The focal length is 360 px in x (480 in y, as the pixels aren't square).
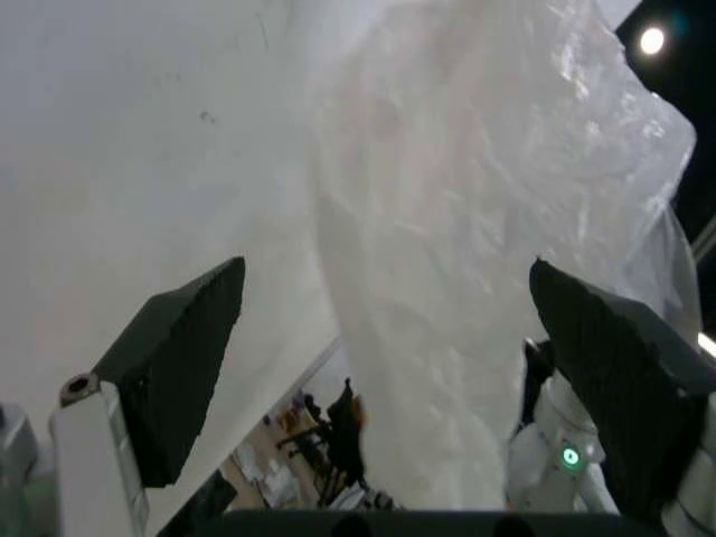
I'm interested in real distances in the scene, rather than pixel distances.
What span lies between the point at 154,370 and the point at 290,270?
47.3 centimetres

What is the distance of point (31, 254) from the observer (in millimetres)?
305

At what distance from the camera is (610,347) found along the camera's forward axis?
0.090 m

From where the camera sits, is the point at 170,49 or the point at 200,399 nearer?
the point at 200,399

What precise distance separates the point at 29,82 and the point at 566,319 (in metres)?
0.344

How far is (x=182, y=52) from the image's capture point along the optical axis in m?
0.312

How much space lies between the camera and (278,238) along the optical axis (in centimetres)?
50.1

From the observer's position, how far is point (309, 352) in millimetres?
702

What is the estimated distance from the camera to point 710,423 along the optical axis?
69mm

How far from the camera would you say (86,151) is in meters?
0.298

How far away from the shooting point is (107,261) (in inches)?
13.90

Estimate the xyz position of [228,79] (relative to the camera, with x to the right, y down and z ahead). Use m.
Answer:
(-0.119, -0.141, 0.352)

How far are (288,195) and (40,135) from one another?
254 millimetres

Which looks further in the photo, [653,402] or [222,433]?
[222,433]

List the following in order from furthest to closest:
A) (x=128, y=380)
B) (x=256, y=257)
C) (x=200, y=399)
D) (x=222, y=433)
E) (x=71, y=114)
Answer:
1. (x=222, y=433)
2. (x=256, y=257)
3. (x=71, y=114)
4. (x=200, y=399)
5. (x=128, y=380)

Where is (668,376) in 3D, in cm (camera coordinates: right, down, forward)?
(6.5, 1.6, 7.4)

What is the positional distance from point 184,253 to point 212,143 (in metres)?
0.101

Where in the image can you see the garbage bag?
(491, 247)
